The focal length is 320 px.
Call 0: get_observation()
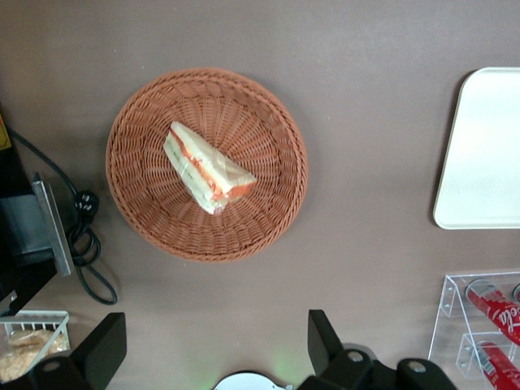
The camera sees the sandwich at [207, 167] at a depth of 44.3 centimeters.
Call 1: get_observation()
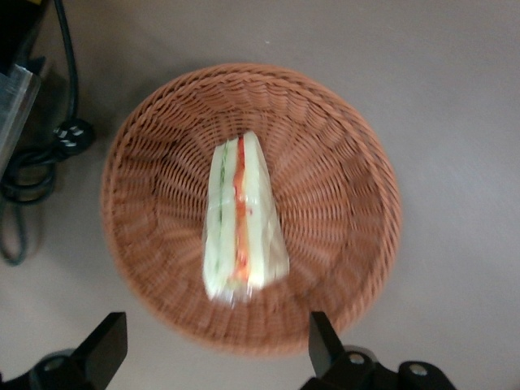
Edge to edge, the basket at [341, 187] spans 28.6 centimeters.
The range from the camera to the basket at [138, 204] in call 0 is 48.9 centimeters.
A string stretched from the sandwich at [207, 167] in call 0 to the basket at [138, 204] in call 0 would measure 13.5 centimeters.
